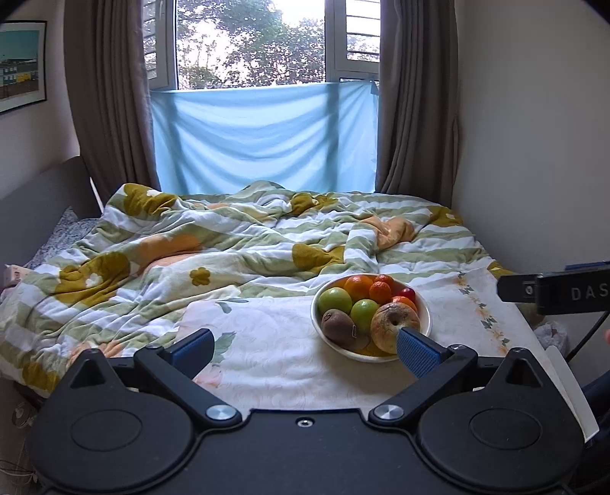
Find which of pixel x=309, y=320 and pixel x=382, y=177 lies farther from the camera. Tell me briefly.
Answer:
Pixel x=382, y=177, I'd say.
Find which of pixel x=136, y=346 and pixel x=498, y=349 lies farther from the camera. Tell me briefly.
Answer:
Pixel x=136, y=346, I'd say.
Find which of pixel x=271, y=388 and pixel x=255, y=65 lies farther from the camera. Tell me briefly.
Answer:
Pixel x=255, y=65, I'd say.
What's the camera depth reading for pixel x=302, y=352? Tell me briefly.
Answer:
Around 421 mm.
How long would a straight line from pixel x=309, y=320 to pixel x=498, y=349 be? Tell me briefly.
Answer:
341 mm or so.
